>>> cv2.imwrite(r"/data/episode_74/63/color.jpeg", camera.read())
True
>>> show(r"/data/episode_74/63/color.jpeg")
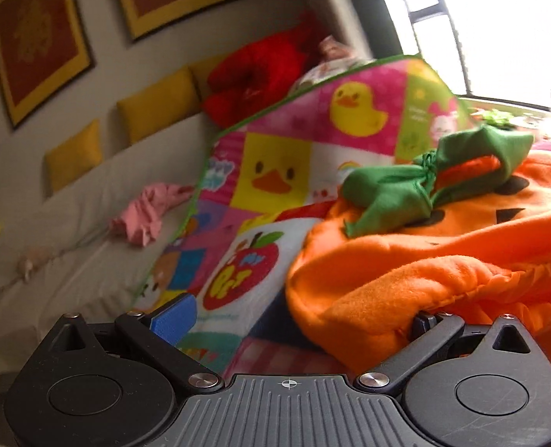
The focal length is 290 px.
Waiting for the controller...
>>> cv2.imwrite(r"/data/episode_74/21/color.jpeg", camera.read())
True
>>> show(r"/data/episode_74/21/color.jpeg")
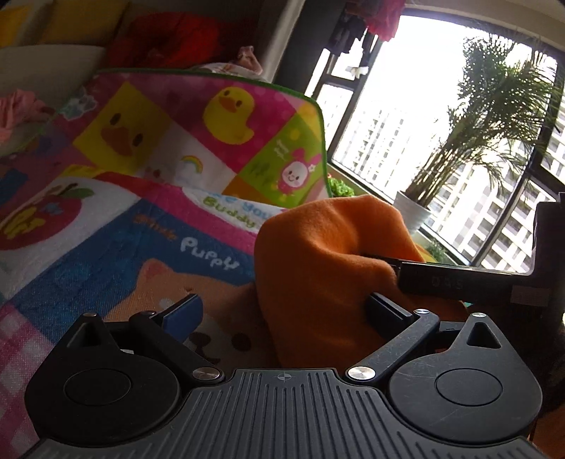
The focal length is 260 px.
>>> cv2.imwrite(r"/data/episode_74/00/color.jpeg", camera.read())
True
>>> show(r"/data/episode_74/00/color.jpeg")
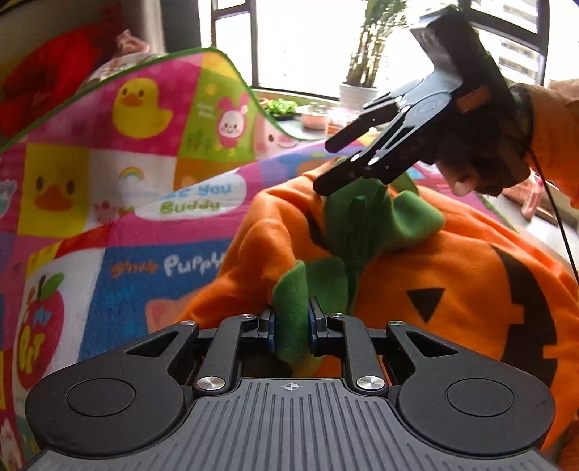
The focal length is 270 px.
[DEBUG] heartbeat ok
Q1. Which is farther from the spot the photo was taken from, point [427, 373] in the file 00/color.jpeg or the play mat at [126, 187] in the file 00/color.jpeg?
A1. play mat at [126, 187] in the file 00/color.jpeg

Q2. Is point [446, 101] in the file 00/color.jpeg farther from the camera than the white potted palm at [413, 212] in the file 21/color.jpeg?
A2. nope

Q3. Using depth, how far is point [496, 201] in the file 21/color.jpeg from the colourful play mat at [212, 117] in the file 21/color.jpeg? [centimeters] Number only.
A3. 205.8

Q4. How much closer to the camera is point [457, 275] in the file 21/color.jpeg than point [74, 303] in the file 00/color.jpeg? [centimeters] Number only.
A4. 4.2

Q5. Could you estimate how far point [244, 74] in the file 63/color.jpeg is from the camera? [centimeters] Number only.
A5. 98.3

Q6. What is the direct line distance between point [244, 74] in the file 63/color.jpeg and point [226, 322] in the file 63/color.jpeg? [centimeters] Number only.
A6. 96.0

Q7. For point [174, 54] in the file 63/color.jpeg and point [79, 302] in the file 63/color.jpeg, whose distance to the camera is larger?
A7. point [174, 54] in the file 63/color.jpeg

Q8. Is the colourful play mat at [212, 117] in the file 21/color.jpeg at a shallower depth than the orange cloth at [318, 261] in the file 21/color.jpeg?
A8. nope

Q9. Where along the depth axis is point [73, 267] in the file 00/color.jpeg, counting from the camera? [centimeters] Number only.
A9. 22.7

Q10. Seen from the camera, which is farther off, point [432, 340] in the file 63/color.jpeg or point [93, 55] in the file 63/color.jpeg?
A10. point [93, 55] in the file 63/color.jpeg

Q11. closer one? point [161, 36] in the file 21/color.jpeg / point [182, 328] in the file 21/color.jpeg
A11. point [182, 328] in the file 21/color.jpeg

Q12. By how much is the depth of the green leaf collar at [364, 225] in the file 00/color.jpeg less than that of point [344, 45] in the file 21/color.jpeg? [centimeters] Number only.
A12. 186.6

